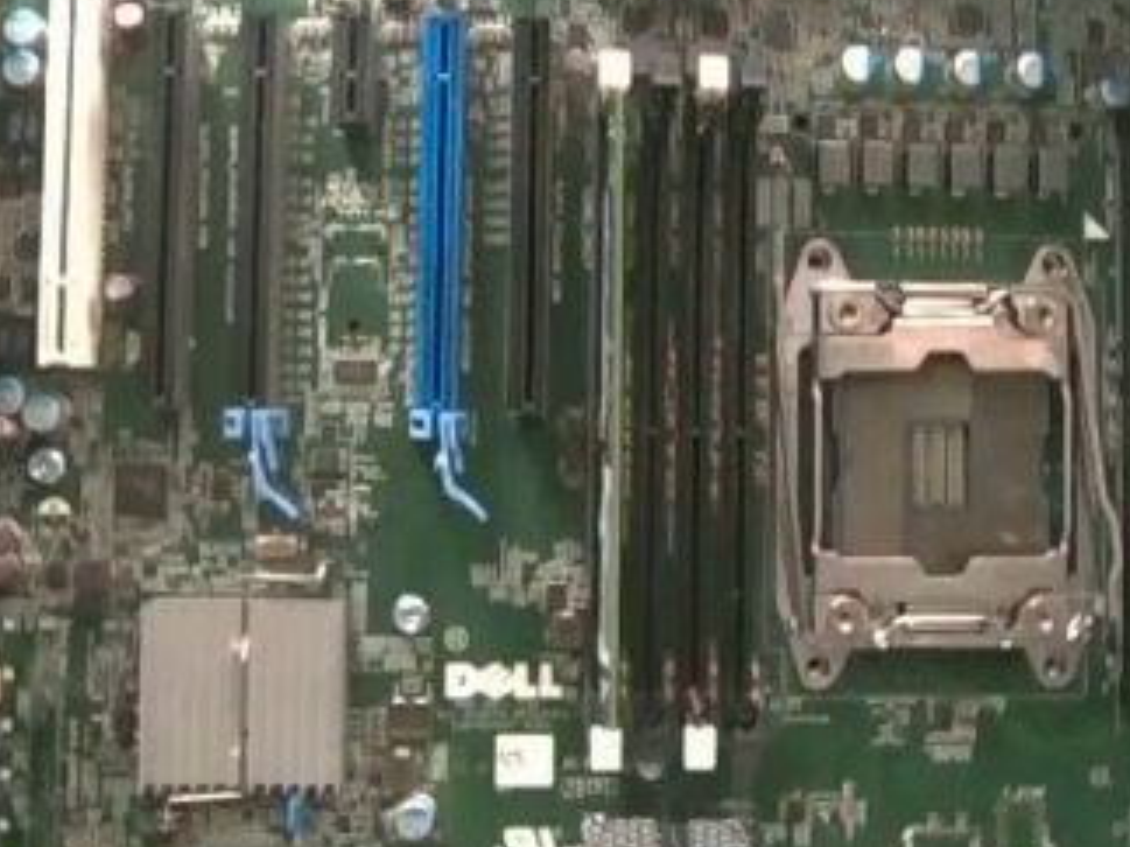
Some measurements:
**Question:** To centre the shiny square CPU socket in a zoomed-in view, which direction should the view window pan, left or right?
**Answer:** right

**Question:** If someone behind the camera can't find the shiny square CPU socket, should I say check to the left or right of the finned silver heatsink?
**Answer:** right

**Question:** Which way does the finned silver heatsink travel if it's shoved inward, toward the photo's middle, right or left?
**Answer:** right

